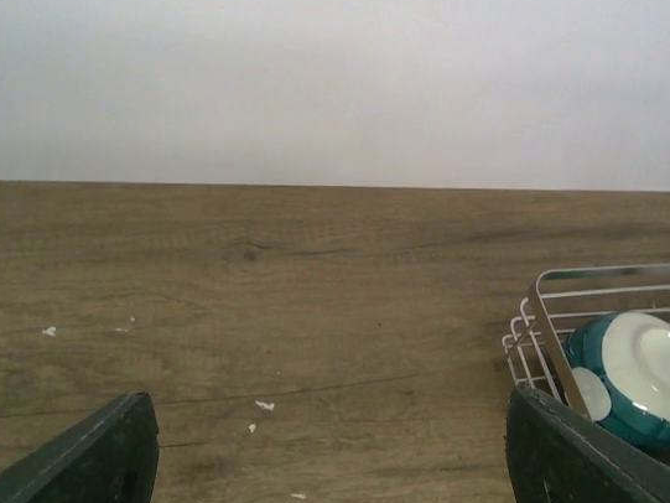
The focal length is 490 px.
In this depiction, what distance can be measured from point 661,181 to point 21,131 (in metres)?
0.734

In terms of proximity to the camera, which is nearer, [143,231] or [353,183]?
[143,231]

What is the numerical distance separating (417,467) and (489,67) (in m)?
0.351

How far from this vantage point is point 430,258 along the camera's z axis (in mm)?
506

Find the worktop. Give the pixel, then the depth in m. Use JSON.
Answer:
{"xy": [299, 289], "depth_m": 0.455}

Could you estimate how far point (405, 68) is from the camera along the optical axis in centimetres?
42.8

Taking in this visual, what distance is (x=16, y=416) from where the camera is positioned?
0.348 m

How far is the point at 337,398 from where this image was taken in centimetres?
40.2

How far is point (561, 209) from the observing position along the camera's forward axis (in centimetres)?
58.8

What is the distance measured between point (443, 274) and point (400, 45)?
22.4 cm

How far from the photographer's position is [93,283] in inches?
16.52

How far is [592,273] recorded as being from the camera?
38.4 cm

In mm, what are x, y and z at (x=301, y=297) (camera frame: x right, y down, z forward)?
(-31, 43, 450)

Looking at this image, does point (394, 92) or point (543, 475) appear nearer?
point (543, 475)

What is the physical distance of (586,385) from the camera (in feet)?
1.263

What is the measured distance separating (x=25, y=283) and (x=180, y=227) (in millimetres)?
139

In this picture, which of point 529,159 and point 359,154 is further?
point 529,159

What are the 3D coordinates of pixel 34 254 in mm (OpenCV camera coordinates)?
(-268, 3, 424)
